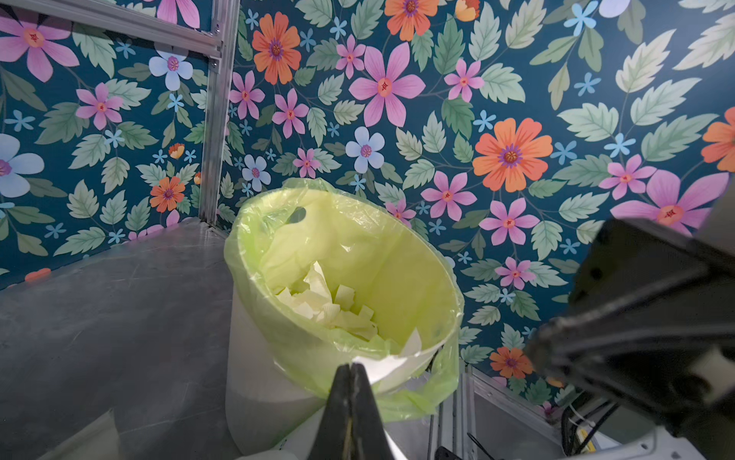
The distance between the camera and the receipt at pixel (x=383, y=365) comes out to 19.3 centimetres.
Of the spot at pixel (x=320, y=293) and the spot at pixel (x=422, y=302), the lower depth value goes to the spot at pixel (x=422, y=302).
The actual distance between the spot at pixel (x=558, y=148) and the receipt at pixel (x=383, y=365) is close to 45.0 centimetres.
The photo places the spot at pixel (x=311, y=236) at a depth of 41.7 centimetres.
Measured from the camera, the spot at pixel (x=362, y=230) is 40.9 centimetres away.
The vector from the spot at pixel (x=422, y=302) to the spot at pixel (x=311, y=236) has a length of 19.5 centimetres.
